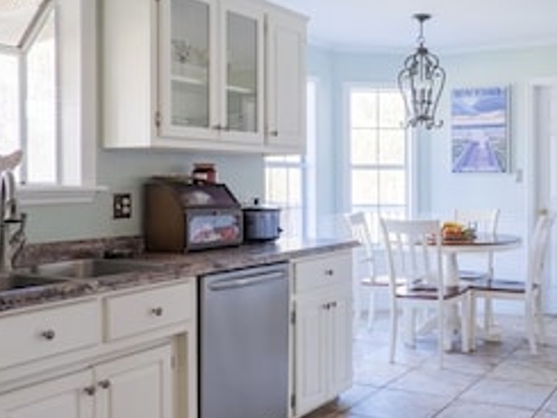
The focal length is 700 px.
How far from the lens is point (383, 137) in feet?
20.0

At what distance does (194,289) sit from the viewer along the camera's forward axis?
277 cm

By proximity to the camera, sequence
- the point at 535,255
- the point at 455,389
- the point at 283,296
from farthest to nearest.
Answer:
the point at 535,255, the point at 455,389, the point at 283,296

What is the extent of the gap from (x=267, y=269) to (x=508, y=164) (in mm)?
3375

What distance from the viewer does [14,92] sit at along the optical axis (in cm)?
298

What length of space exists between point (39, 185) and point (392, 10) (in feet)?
9.23

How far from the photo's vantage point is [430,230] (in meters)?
4.36

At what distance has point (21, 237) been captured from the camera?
108 inches

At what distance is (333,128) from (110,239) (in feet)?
10.4

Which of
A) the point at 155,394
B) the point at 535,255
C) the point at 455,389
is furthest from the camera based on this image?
the point at 535,255

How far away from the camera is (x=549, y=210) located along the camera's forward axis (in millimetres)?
5590

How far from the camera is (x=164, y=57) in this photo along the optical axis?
9.97 feet

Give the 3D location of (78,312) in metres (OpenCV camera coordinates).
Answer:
(-0.61, 0.32, 2.35)

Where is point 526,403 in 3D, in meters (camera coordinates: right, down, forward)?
(1.29, 1.01, 3.49)

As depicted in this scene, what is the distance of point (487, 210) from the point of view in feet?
18.8

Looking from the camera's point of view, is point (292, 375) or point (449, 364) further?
point (449, 364)

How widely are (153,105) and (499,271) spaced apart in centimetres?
390

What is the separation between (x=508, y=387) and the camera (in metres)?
3.77

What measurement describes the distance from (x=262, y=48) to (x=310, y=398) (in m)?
1.75

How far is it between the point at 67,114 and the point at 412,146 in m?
3.65

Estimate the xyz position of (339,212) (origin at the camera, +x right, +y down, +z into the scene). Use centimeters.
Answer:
(56, 3, 599)

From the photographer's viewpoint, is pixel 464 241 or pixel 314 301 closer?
pixel 314 301

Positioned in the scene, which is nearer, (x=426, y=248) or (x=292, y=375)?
(x=292, y=375)
